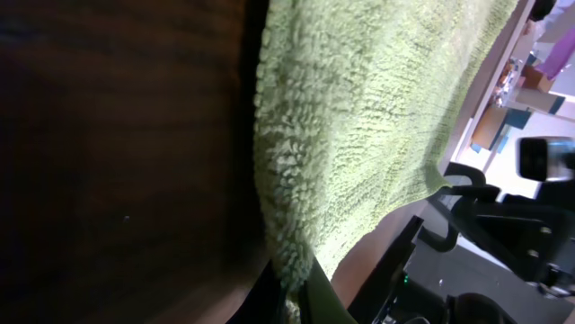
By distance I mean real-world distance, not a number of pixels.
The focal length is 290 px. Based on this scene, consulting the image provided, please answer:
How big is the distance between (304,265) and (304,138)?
0.033 m

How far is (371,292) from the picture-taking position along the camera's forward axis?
1.174ft

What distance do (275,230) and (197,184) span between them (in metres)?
0.025

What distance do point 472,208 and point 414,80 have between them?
0.531ft

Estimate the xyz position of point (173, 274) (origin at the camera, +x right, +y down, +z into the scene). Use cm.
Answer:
(-2.6, 2.5, 6.4)

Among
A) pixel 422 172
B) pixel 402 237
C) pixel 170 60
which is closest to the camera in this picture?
pixel 170 60

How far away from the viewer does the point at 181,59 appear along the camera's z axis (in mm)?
46

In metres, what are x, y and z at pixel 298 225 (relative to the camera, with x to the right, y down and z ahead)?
(0.002, 0.017, 0.078)

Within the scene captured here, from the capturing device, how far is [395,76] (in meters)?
0.120

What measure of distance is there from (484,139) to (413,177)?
1134 millimetres

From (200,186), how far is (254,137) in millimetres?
16

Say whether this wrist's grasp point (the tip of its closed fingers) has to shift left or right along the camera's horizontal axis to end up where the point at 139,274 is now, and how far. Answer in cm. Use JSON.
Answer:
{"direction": "left", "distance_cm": 2.8}

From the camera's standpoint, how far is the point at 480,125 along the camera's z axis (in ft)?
3.731

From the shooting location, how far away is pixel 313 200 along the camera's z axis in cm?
8.3

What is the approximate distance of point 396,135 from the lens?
0.157 meters

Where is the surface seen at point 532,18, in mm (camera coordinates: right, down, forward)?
(835, -495, 996)

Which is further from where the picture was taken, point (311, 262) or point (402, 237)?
point (402, 237)

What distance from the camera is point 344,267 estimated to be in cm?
21.4

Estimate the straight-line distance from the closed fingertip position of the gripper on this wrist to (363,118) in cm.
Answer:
5.9

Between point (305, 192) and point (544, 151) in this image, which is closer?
point (305, 192)

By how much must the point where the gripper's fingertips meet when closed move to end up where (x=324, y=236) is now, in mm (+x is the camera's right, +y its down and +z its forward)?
(15, -3, 27)

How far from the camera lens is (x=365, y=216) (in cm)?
16.6

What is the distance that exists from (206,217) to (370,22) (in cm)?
7.1

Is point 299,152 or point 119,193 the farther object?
point 299,152

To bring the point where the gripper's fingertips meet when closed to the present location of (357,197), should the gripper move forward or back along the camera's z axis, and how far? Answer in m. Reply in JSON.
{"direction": "forward", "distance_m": 0.049}

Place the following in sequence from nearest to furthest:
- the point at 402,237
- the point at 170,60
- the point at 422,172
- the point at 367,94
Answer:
1. the point at 170,60
2. the point at 367,94
3. the point at 422,172
4. the point at 402,237

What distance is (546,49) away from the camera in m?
1.187
